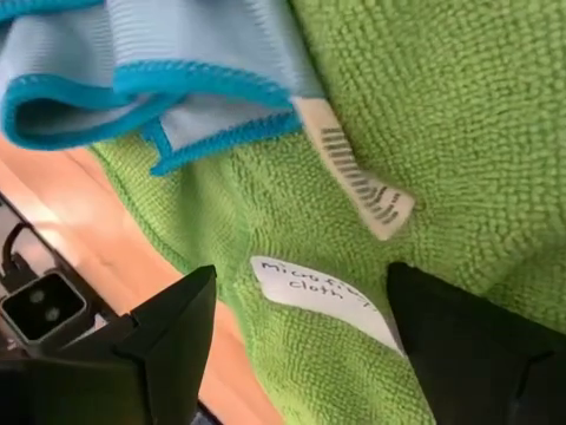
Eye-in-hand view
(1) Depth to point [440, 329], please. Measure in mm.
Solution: About 82 millimetres
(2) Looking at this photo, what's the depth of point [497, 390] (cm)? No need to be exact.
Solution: About 7 centimetres
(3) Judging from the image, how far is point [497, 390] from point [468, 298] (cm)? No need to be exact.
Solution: About 2 centimetres
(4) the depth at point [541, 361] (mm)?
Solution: About 58 millimetres
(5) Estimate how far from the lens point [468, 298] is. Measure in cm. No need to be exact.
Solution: About 8 centimetres
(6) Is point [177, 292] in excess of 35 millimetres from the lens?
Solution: Yep
